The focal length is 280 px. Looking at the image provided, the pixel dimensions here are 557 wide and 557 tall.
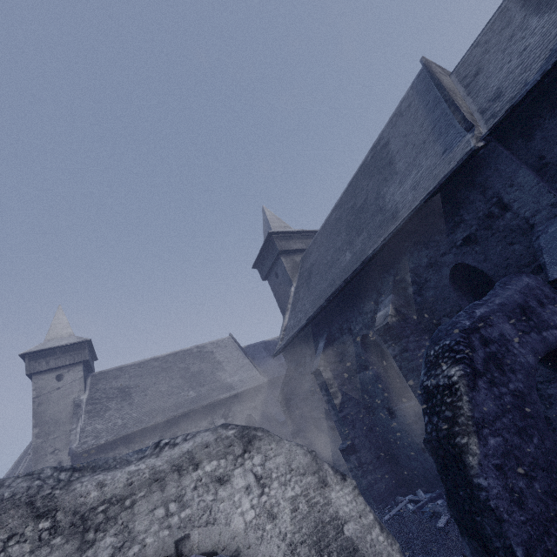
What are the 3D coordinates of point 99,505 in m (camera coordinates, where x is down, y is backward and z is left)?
(2.51, -3.09, 1.98)

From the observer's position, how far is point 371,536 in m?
3.51

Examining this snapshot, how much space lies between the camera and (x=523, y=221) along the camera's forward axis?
601 cm

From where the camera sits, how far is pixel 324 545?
3.35 m

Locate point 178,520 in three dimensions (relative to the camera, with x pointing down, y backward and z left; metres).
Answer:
(2.75, -3.16, 1.13)

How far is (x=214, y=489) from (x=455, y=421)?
10.5 ft

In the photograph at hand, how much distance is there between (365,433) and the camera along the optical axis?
1041 centimetres

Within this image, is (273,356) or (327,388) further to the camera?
(273,356)

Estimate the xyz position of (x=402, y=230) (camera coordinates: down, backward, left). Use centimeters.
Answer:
(-148, -852, -380)

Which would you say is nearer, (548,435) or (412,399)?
(548,435)

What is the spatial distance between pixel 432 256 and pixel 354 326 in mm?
4197

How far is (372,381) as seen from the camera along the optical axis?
10.5 meters

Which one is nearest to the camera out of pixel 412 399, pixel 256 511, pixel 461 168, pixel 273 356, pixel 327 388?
pixel 256 511

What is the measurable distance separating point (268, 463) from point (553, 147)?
7.98 metres

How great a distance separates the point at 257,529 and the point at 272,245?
1797 centimetres

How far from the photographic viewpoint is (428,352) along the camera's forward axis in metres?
4.76

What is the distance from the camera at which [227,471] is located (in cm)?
354

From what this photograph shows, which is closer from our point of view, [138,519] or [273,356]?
[138,519]

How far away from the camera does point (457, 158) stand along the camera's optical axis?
6680 millimetres

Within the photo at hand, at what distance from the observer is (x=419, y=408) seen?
29.2 ft

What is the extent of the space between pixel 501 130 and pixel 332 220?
9.80 m

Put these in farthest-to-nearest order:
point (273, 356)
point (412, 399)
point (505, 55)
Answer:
1. point (273, 356)
2. point (412, 399)
3. point (505, 55)

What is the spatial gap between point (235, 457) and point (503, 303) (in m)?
5.26
